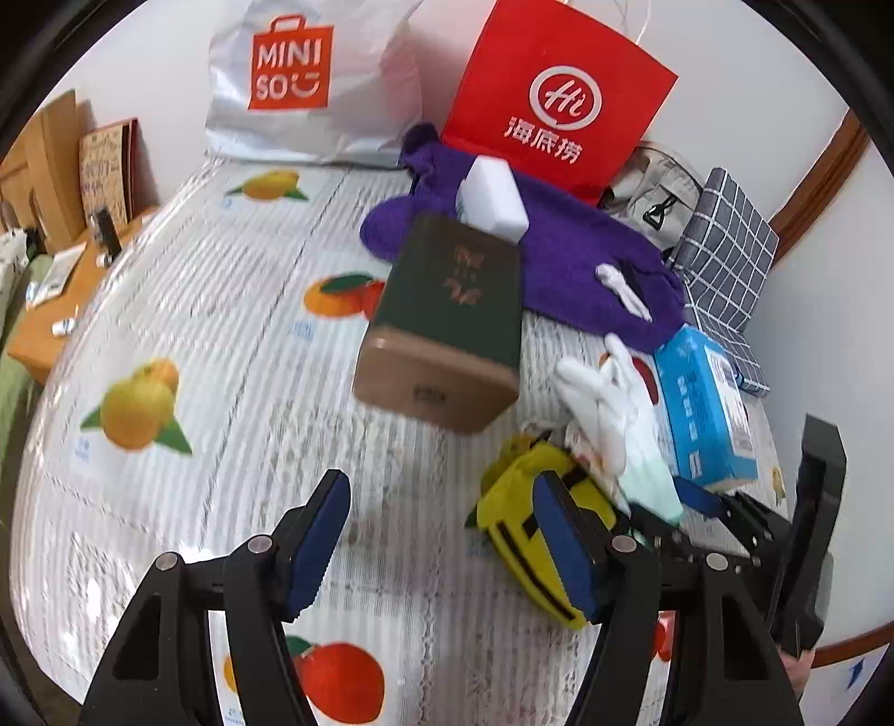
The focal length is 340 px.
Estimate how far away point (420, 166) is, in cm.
28.2
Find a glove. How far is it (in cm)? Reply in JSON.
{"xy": [609, 391], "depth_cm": 22.6}
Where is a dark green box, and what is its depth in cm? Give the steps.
Location: (447, 313)
Endpoints: (379, 301), (521, 346)
Span in the image = sqrt((521 - 379)^2 + (346 - 301)^2) = 149 px
Real span ≈ 7.5 cm
Depth = focal length * real span / span in the image = 340 * 7.5 / 149 = 17.1 cm
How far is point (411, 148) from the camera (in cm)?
31.7
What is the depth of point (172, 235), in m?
0.208
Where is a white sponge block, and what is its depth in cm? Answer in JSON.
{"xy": [492, 196], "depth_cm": 23.3}
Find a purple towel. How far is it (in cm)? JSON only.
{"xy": [559, 246], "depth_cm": 35.4}
